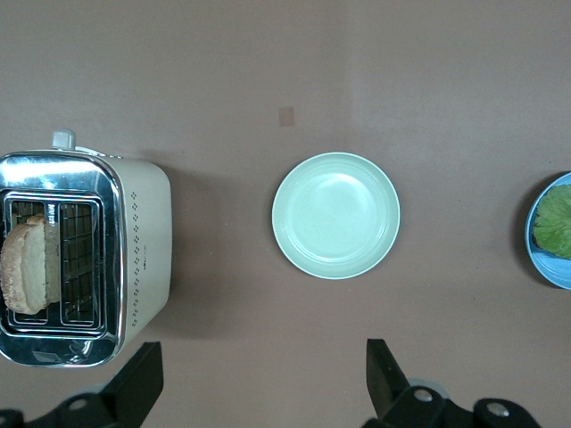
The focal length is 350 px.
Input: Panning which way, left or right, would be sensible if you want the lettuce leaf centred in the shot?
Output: Right
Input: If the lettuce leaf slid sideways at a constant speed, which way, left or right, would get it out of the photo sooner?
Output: Right
